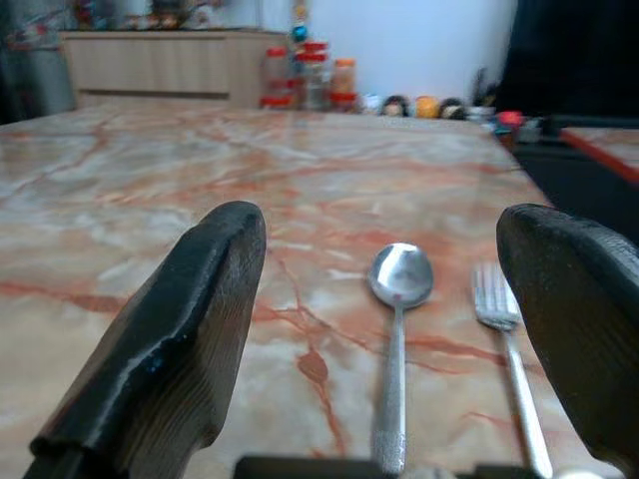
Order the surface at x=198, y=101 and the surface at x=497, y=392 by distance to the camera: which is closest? the surface at x=497, y=392
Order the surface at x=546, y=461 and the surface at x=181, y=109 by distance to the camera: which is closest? the surface at x=546, y=461
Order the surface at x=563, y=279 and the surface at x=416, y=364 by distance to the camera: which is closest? the surface at x=563, y=279
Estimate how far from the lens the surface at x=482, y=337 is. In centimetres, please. 22.7 centimeters
